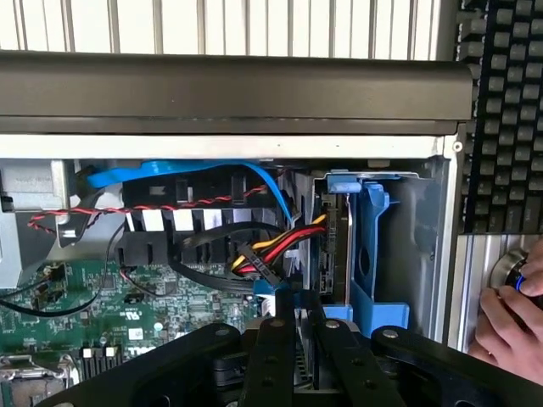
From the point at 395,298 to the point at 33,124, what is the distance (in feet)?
0.767

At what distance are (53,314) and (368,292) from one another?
0.912ft

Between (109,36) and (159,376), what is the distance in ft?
1.063

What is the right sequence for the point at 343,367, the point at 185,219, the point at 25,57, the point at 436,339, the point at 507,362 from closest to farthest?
1. the point at 343,367
2. the point at 25,57
3. the point at 436,339
4. the point at 185,219
5. the point at 507,362

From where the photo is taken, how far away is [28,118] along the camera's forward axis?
149 mm

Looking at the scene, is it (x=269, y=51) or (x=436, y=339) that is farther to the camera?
(x=269, y=51)

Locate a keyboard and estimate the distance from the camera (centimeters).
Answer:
(504, 111), 30.9 centimeters

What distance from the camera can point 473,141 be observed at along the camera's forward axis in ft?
1.018

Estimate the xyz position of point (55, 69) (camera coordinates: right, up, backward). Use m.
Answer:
(-0.096, 0.061, -0.146)

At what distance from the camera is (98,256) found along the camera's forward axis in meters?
0.320

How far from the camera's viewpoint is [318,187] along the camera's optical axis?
0.191m

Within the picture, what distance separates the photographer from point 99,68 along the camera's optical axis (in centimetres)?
14.8

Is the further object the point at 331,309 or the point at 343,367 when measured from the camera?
the point at 331,309

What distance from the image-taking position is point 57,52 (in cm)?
15.2

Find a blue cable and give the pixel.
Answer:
[168, 167]

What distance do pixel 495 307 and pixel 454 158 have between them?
0.890ft

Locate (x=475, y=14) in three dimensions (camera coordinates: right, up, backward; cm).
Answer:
(18.5, 17.4, -29.9)

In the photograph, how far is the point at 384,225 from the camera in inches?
9.68

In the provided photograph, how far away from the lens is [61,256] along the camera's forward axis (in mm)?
317

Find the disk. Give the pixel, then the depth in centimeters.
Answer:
[329,254], 18.9 centimeters

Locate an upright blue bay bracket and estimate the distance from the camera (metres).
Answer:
(373, 245), 0.214 metres
